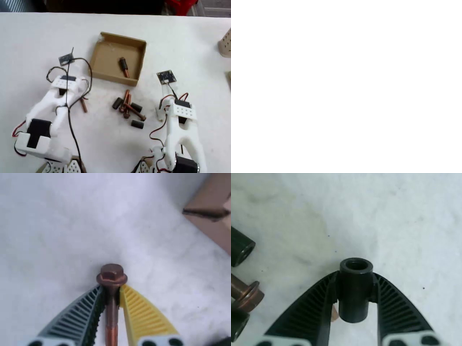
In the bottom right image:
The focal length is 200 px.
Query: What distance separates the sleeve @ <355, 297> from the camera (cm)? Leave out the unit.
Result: 11.6
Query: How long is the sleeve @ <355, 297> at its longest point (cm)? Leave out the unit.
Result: 4.0
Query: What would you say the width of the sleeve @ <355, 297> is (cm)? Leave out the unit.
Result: 2.1
